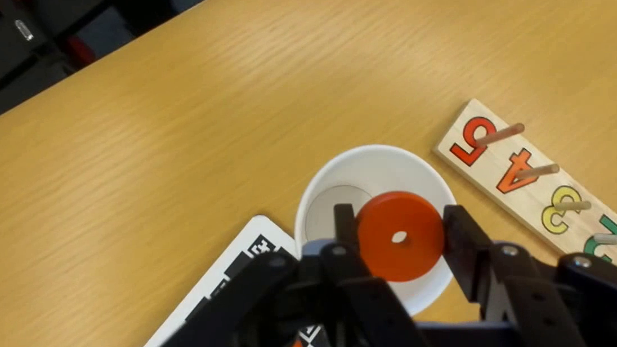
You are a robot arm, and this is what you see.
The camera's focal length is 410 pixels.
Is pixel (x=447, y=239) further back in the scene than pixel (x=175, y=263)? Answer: no
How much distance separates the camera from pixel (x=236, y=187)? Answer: 314mm
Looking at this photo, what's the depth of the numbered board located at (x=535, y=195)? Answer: 322mm
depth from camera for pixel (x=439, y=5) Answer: 341mm
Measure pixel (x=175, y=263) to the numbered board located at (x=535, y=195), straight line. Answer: 282mm
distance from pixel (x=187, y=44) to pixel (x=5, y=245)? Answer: 191mm
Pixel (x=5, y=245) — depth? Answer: 297mm
